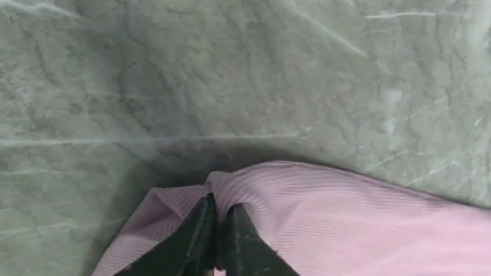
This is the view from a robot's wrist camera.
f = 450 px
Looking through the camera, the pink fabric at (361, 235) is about 22 centimetres away.
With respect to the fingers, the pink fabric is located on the right.
